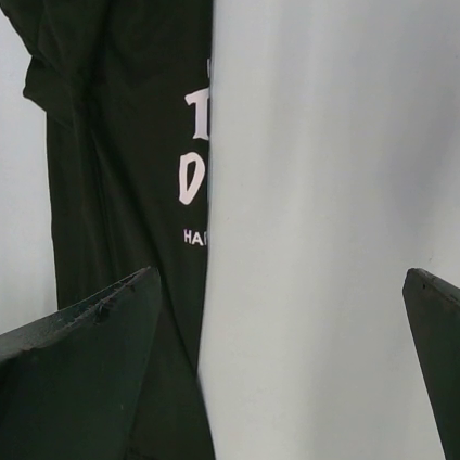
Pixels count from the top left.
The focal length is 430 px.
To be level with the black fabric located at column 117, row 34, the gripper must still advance 31.2 centimetres.
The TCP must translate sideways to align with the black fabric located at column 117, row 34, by 15.7 centimetres to the left.
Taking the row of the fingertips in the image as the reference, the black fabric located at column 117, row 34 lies above it.
